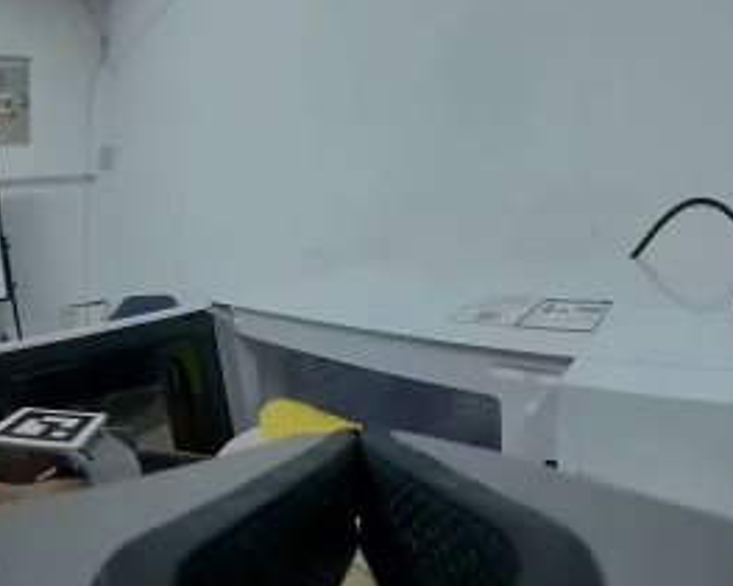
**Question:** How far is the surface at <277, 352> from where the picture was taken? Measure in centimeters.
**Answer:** 42.9

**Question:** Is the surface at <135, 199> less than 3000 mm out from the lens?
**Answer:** yes

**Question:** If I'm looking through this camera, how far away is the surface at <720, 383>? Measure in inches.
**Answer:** 5.3

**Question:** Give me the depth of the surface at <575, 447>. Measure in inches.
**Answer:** 6.6

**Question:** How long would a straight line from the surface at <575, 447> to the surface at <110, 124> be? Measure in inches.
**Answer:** 94.4

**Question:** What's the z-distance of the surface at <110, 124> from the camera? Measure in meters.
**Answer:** 1.866

